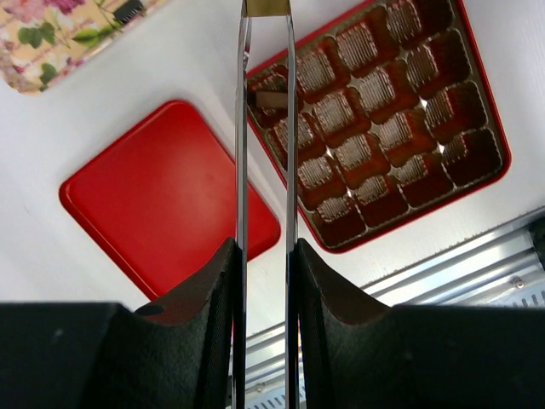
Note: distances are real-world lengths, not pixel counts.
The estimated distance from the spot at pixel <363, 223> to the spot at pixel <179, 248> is 20.8cm.
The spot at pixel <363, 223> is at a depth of 31.6cm.
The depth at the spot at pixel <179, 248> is 38.6cm.
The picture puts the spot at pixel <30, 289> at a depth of 41.4cm.
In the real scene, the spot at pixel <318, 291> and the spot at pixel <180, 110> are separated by 28.9cm, point to point.
